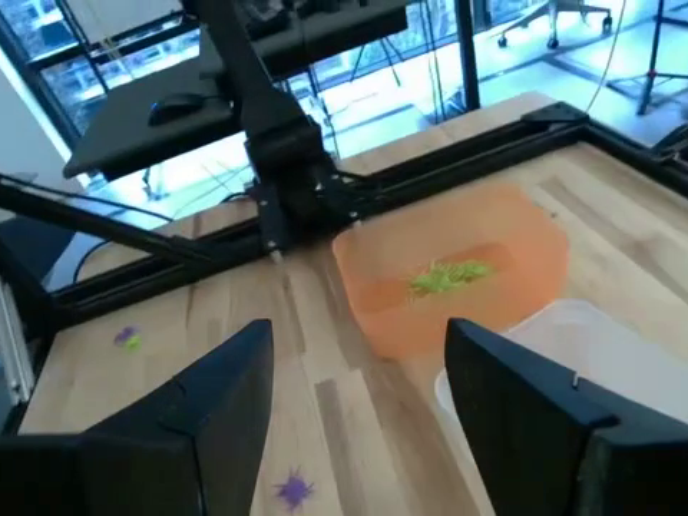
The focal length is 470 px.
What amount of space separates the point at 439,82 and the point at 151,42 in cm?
179.5

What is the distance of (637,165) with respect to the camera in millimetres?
524

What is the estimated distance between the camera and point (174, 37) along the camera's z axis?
2.78 metres

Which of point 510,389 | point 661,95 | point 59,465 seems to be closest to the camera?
point 59,465

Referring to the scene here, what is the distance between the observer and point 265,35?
91.1 cm

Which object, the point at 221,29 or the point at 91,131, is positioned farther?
the point at 91,131

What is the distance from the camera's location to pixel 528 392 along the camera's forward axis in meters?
0.07

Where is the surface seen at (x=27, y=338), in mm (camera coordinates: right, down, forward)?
(-398, 102, 562)

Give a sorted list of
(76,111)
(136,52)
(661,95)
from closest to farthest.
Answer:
(661,95), (136,52), (76,111)

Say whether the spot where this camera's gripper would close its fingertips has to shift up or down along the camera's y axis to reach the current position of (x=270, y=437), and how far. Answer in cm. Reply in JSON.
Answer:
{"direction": "down", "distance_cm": 13.2}

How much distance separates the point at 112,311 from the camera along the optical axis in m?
0.58

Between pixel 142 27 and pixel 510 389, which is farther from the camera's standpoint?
pixel 142 27

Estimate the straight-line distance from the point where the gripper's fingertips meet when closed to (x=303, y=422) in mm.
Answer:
307

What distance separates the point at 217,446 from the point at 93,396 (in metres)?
0.49

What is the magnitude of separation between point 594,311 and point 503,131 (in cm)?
37.7

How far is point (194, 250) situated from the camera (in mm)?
575

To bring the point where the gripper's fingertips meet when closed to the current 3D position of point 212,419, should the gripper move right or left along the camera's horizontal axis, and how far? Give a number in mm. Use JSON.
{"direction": "left", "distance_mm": 23}

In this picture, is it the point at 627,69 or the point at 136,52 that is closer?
the point at 627,69

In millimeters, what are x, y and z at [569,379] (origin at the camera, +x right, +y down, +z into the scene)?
(36, 19, 76)

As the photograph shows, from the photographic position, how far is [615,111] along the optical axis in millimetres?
2249

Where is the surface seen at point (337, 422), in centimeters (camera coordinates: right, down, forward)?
(-0.6, 13.4, 38.1)

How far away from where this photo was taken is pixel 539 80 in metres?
2.69

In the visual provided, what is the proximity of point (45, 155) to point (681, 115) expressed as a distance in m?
3.66

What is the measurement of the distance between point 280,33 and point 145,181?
240.3cm

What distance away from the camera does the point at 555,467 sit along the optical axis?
0.218ft

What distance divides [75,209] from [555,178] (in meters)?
0.56

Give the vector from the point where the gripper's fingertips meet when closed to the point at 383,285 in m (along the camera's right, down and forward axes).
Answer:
(0.035, 0.011, 0.381)
